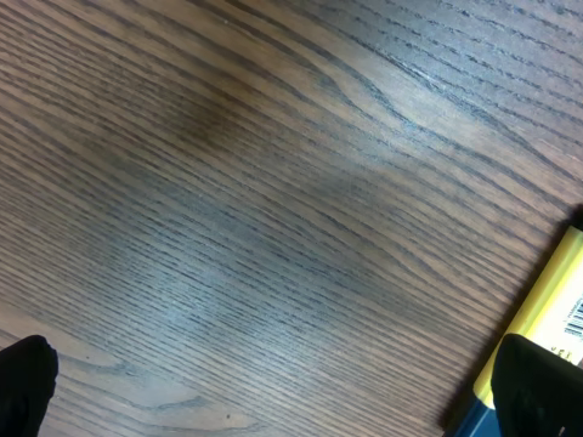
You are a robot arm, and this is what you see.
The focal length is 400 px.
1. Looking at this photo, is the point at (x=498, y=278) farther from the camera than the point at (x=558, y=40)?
yes
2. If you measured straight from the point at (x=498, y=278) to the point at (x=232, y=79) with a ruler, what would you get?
About 5 inches, straight-line.
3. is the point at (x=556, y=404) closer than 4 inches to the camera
yes
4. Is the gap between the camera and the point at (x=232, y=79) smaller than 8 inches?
yes
